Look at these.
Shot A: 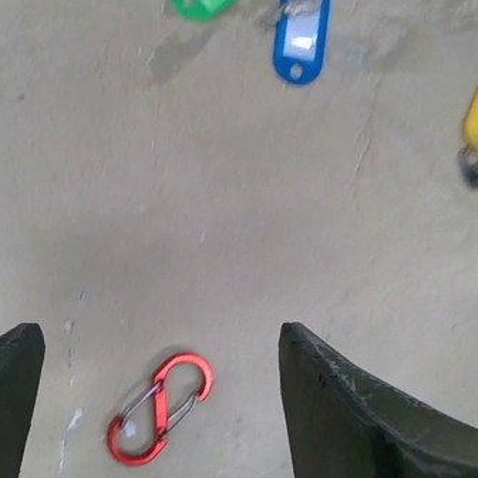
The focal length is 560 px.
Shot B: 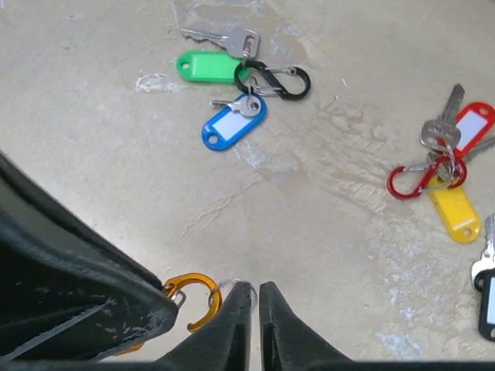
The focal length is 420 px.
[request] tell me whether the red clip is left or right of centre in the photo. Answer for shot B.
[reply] right
